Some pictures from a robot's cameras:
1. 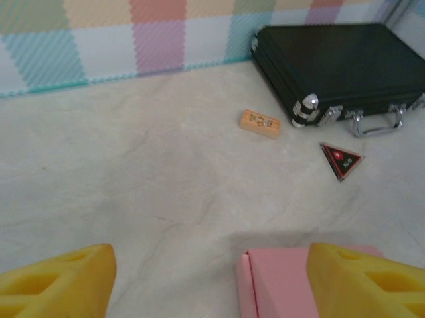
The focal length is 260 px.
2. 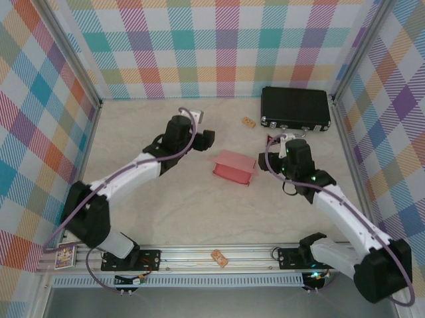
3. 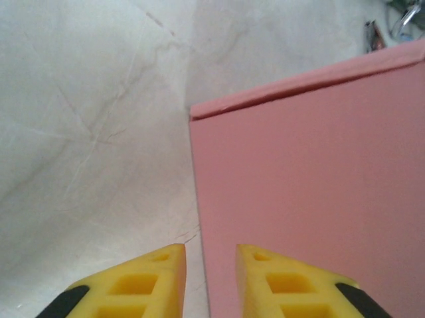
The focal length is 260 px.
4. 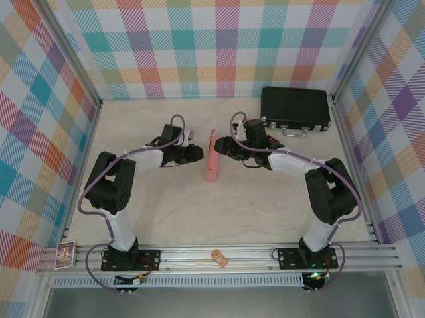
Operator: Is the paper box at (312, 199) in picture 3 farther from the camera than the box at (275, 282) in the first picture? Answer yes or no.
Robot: No
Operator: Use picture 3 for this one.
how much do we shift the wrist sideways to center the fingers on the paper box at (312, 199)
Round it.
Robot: Right by 0.04 metres
